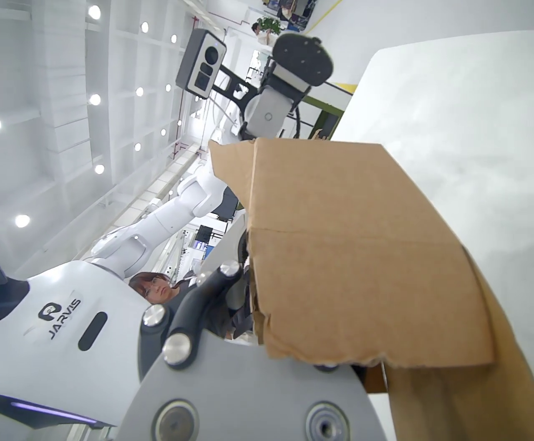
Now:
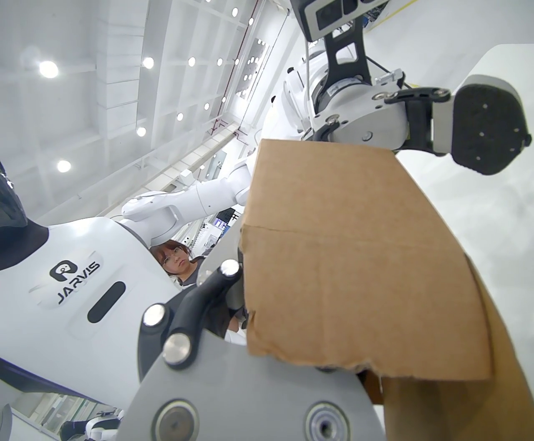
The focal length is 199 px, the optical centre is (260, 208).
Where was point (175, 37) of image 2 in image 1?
[118, 70]
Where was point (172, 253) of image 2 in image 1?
[151, 284]
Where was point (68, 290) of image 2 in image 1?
[57, 327]
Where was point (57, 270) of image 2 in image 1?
[44, 312]
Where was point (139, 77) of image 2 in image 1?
[88, 115]
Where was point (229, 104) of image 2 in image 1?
[186, 126]
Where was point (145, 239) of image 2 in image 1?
[118, 272]
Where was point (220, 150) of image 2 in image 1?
[186, 172]
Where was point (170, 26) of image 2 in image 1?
[111, 61]
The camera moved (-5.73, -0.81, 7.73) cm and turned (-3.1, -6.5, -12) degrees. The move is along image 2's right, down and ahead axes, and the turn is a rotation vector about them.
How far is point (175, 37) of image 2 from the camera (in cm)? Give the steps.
In image 1: (118, 70)
Lens distortion: too large to triangulate
Depth ≈ 431.4 cm
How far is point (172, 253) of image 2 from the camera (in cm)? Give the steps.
In image 1: (151, 284)
Lens distortion: small
With the camera's turn undone = (151, 284) rotated by (3.1, 6.5, 12) degrees = (169, 248)
Disparity in y = 248 - 253 = -5 px, too small to triangulate
Depth ≈ 100.1 cm
